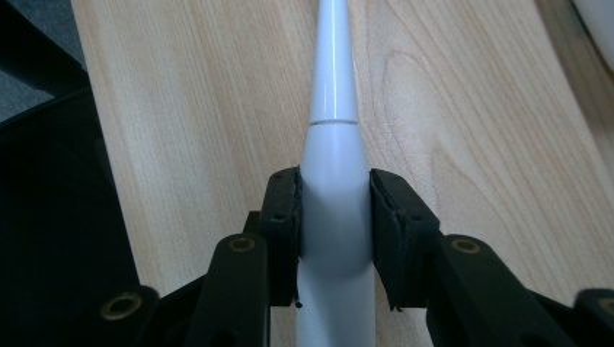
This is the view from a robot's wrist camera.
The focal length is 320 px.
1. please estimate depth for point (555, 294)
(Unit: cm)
Point (555, 294) sits about 11.1 cm away.
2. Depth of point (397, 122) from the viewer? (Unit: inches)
The camera is 4.8 in from point (397, 122).
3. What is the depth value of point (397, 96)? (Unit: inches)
Roughly 4.9 in.
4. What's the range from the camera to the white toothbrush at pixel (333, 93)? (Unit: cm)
Close to 9.3 cm.
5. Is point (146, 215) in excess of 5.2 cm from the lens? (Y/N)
Y
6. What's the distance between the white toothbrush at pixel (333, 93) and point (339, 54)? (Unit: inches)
I'd say 0.5 in.
